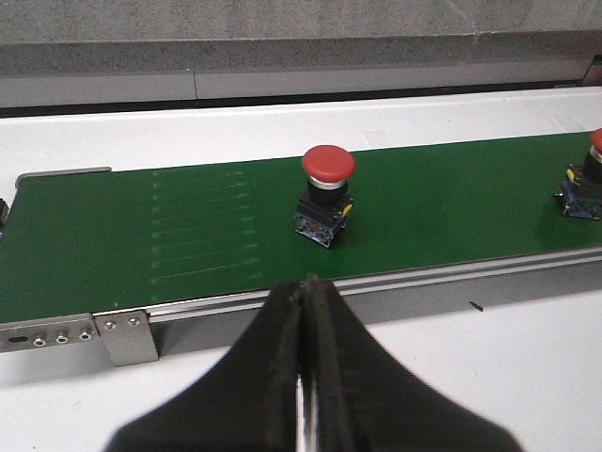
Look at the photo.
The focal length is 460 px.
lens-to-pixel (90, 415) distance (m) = 0.332
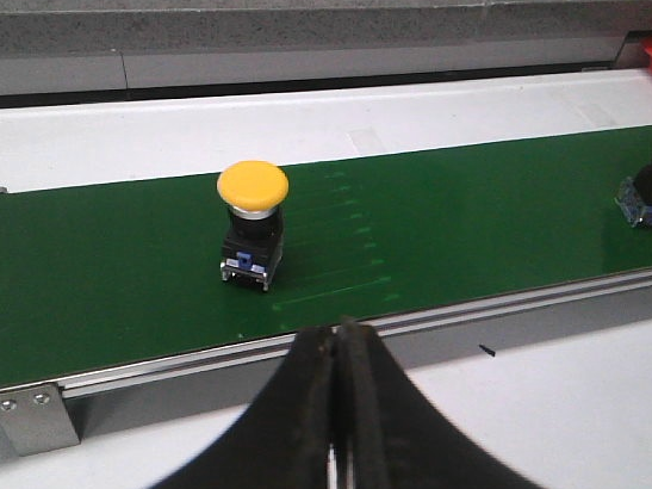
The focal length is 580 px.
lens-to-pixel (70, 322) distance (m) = 0.331
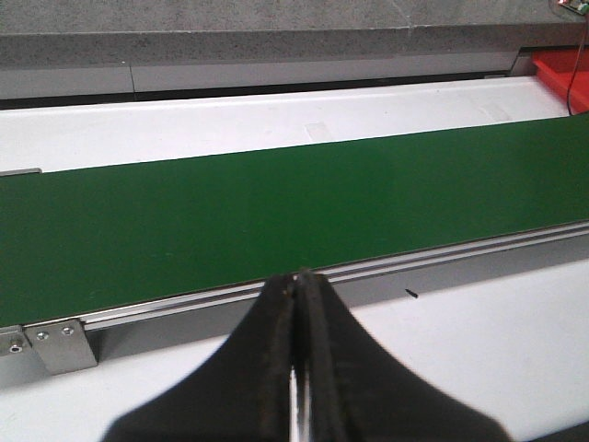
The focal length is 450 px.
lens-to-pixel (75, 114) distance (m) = 0.561
